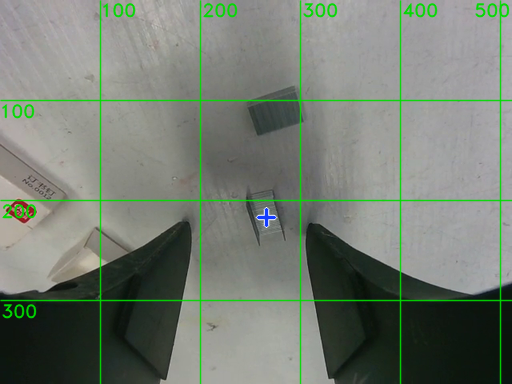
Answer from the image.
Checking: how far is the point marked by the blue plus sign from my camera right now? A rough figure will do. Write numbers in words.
six inches
